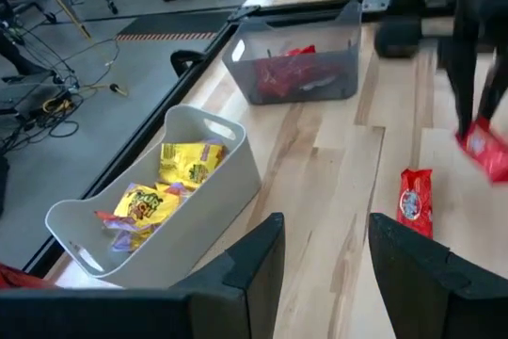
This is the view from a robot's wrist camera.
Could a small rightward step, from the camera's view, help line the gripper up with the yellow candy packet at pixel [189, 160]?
no
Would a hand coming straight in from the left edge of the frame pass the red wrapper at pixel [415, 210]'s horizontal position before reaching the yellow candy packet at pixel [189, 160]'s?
no
